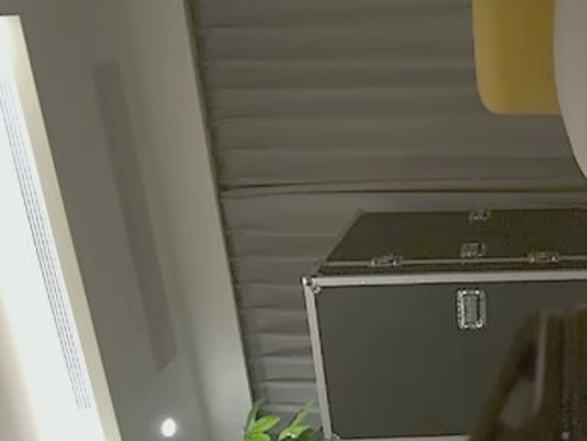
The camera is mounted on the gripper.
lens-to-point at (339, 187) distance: 3.9m
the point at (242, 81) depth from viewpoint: 3.9m
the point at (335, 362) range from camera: 2.9m
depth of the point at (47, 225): 3.4m
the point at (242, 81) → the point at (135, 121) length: 0.5m
